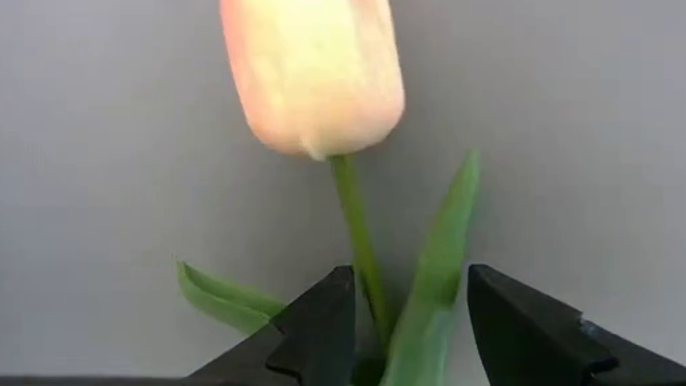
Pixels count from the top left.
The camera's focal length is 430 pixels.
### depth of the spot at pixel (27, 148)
10.4 cm

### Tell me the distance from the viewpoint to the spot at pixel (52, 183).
10.6 cm

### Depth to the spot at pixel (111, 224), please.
10.9 cm

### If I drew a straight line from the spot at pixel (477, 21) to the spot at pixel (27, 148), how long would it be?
10.7 cm

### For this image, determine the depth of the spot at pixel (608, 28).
9.4 cm

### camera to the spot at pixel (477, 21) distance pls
9.5 cm

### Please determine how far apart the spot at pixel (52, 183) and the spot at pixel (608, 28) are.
13.3 cm

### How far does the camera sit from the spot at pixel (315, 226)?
10.7 cm

